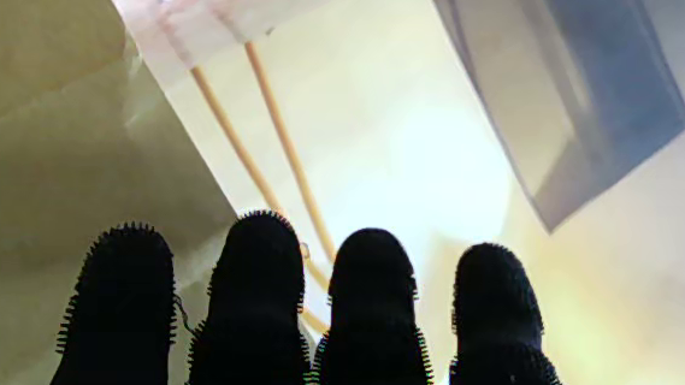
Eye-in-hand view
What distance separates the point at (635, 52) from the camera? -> 93 cm
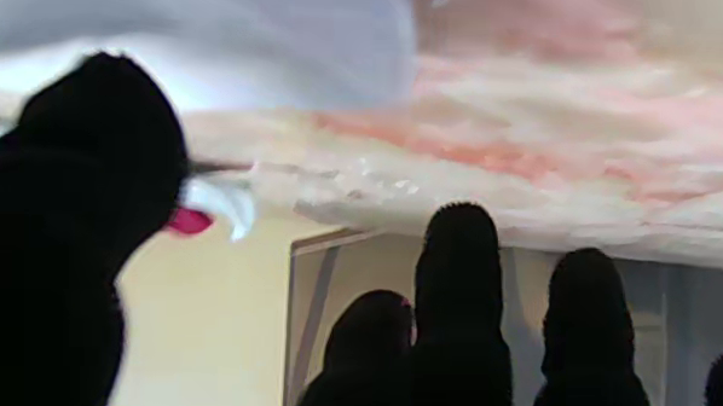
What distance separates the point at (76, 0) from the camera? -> 11 cm
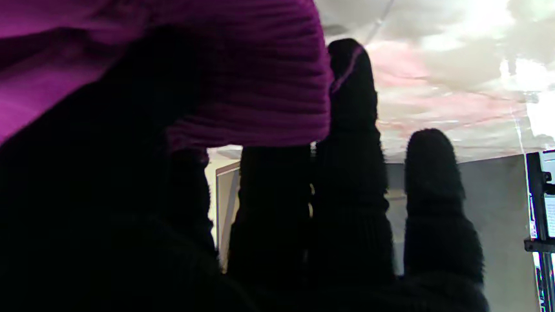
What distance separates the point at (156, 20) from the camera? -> 9 cm
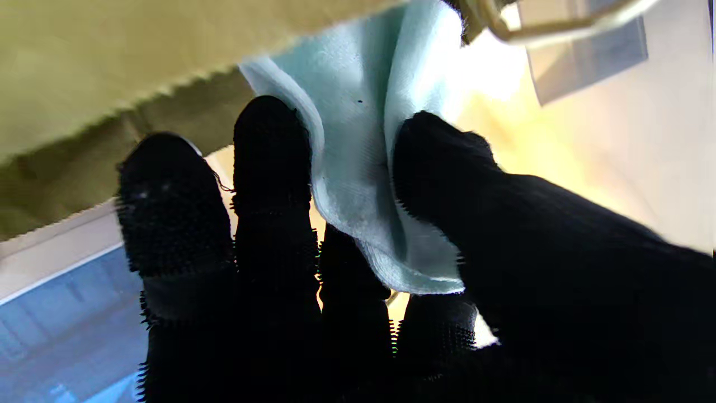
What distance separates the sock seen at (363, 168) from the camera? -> 10 cm
